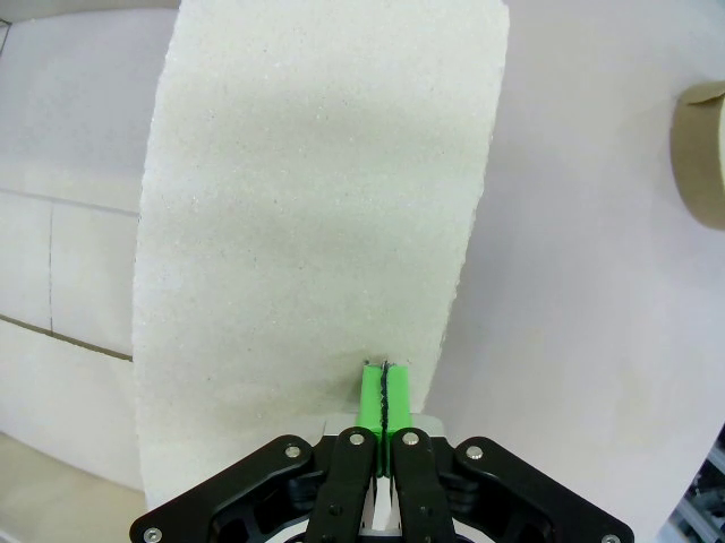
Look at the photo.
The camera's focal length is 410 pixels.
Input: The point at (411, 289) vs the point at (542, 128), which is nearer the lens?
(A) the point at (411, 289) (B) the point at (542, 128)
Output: A
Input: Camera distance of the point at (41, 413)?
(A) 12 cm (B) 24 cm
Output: B
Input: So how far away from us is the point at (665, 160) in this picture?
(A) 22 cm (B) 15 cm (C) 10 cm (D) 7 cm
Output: A
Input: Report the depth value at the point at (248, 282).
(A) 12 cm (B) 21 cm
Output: A
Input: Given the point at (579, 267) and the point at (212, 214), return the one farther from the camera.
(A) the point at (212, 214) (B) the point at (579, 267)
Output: B
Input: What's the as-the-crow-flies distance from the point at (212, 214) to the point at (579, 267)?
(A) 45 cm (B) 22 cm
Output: B
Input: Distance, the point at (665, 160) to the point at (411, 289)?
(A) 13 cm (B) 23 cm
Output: B
